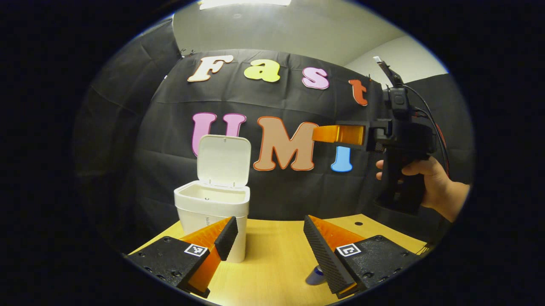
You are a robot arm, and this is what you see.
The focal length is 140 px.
Who's closer to the camera, the bin at pixel [211, 212] or the counter at pixel [272, 255]?
A: the bin
B: the counter
A
If I'm looking through this camera, how far away is the surface at [294, 157]?
A: 682mm
B: 1374mm
A
How far does the surface at [248, 131] lie from the point of view of this shot?
A: 308mm
B: 649mm
B
I'm wondering how far the counter at pixel [272, 255] is from the bin at pixel [211, 212].
A: 65mm
B: 141mm
C: 307mm
D: 30mm
C
What's the as-the-crow-flies distance from the surface at [308, 146] to the surface at [248, 131]?
A: 132mm
B: 507mm
C: 324mm
D: 207mm
C
i need the depth for the surface at [348, 172]
A: 1032mm
B: 475mm
C: 700mm
C
How far back from the lens is the surface at [308, 146]?
A: 681mm
B: 1481mm
C: 3221mm
D: 313mm
A
Along the viewing direction, how far away is the surface at [175, 166]?
A: 611mm
B: 280mm
A
